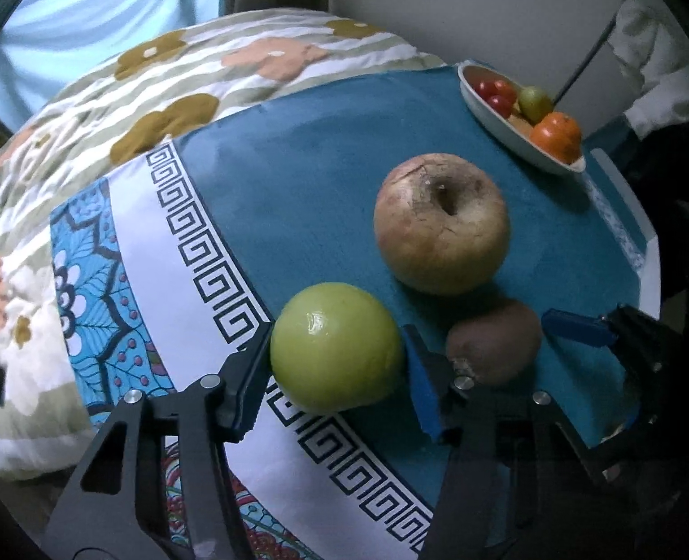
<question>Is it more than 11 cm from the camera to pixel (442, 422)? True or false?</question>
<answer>false</answer>
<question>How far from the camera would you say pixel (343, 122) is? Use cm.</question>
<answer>20.1 cm</answer>
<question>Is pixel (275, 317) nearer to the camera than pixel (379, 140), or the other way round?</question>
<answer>pixel (275, 317)</answer>
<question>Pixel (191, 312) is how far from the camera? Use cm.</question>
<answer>12.9 cm</answer>
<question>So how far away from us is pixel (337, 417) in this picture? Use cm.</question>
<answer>12.5 cm</answer>
